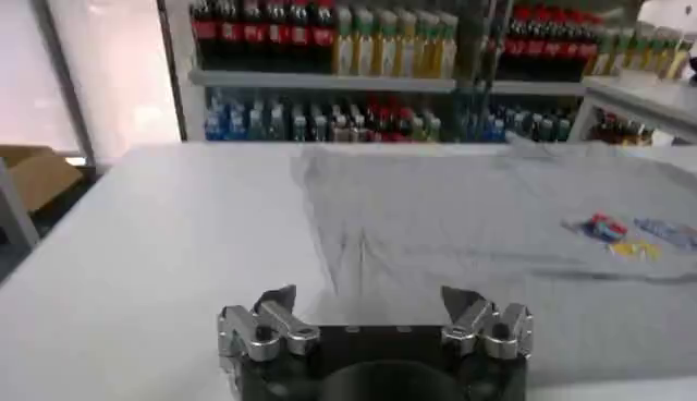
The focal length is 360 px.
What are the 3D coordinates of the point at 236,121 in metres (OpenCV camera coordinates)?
(-0.384, -0.285, 1.220)

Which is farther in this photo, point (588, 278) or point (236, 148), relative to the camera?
point (236, 148)

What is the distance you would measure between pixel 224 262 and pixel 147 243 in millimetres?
76

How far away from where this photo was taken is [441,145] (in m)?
0.559

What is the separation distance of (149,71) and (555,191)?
5.828 feet

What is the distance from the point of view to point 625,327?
0.268m

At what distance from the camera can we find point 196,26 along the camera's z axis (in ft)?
3.512

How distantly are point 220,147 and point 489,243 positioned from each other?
0.365 m

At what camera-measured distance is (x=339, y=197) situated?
402 mm

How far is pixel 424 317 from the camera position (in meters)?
0.264

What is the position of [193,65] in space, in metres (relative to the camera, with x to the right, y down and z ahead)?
(-0.494, -0.440, 1.129)

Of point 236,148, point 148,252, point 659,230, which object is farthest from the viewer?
point 236,148

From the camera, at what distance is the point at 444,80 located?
125.8cm

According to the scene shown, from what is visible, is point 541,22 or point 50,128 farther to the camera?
point 50,128

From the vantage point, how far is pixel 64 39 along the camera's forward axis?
1.525m

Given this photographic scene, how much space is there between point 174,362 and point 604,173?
576mm

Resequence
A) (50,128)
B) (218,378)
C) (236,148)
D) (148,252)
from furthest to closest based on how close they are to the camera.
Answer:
(50,128), (236,148), (148,252), (218,378)

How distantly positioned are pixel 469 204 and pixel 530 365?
0.679 ft

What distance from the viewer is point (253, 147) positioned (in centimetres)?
49.7

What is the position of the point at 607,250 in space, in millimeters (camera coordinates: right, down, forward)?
(254, 44, 352)

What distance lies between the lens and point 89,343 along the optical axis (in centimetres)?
22.6

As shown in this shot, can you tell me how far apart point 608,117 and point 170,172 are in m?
1.687

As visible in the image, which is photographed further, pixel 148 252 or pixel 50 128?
pixel 50 128
